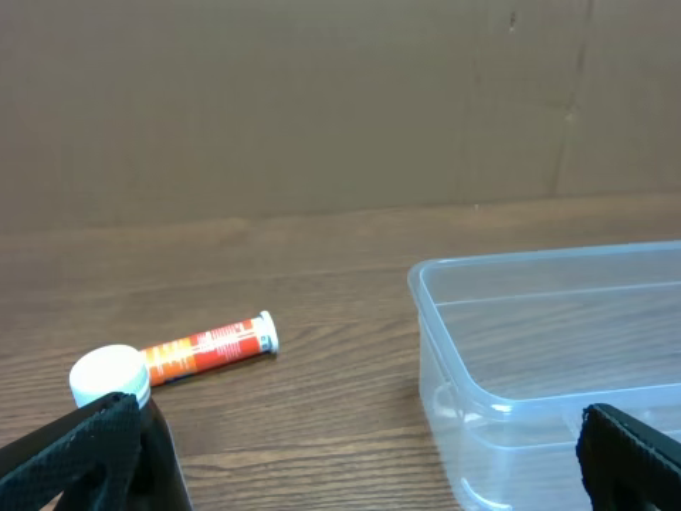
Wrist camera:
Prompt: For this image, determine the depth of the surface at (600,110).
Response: 59.8 centimetres

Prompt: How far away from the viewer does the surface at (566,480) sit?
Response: 23.0 centimetres

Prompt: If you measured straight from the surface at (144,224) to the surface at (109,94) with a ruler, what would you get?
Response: 16.1 centimetres

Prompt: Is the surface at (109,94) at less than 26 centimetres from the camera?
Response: no

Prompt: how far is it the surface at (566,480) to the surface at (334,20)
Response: 49.1 centimetres

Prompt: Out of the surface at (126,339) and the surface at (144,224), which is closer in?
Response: the surface at (126,339)

